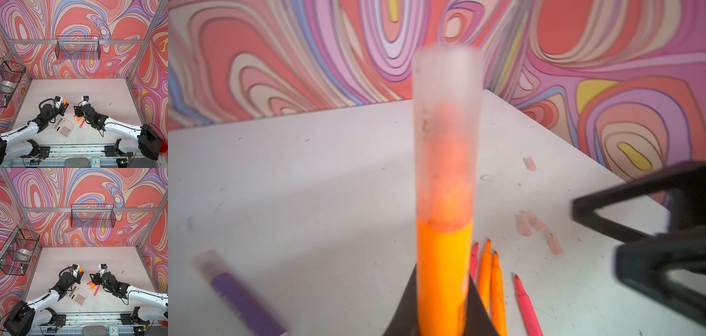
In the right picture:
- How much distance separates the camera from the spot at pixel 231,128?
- 34.9 cm.
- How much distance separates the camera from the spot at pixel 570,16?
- 56.0 cm.
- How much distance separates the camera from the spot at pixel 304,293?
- 20.9 cm.
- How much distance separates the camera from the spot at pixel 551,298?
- 26.1 cm.
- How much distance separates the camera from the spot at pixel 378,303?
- 21.7 cm.
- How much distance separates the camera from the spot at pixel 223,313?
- 18.6 cm.
